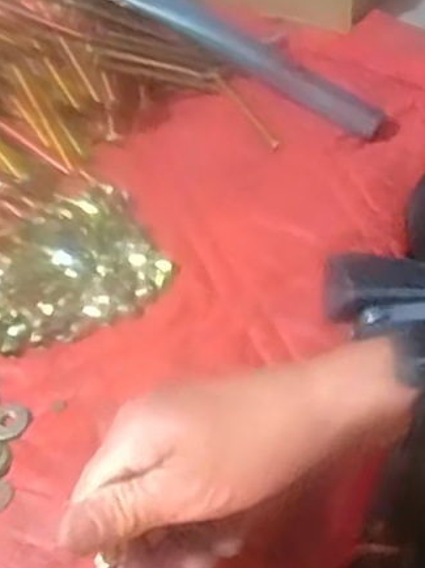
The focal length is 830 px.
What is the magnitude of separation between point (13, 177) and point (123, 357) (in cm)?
17.5

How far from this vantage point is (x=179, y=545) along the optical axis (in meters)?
0.356

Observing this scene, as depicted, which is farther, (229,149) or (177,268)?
(229,149)

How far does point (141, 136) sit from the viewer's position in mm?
633

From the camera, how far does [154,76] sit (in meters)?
0.641

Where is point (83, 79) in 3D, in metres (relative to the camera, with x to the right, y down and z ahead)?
(-0.097, -0.155, 0.635)

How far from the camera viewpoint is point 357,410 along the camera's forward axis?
0.326 m

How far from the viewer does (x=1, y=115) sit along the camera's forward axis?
0.620 metres

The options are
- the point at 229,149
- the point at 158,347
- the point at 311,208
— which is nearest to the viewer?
the point at 158,347

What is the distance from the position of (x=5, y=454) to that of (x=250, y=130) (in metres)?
0.297

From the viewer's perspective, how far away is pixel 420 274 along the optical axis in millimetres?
378

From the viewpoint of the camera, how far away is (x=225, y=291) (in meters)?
0.518

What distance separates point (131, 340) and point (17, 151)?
192 mm

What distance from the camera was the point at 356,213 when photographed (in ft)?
1.795

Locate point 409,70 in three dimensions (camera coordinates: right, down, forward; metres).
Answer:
(0.153, -0.166, 0.632)

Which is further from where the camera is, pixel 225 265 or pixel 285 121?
pixel 285 121

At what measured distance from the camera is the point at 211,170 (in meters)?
0.599

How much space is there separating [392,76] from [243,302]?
9.39 inches

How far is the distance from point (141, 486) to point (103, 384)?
0.150 m

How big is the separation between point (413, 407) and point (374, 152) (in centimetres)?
29.3

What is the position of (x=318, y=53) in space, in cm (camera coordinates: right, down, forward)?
(8.7, -19.0, 67.4)

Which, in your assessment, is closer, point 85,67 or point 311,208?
point 311,208

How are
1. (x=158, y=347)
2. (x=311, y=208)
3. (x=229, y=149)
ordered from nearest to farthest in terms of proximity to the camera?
(x=158, y=347)
(x=311, y=208)
(x=229, y=149)
